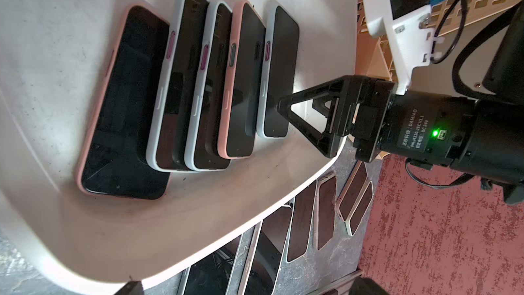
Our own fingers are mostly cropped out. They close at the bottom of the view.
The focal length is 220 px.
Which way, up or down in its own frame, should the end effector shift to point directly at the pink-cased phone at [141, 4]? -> up
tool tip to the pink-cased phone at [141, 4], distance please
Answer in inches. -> 8.5
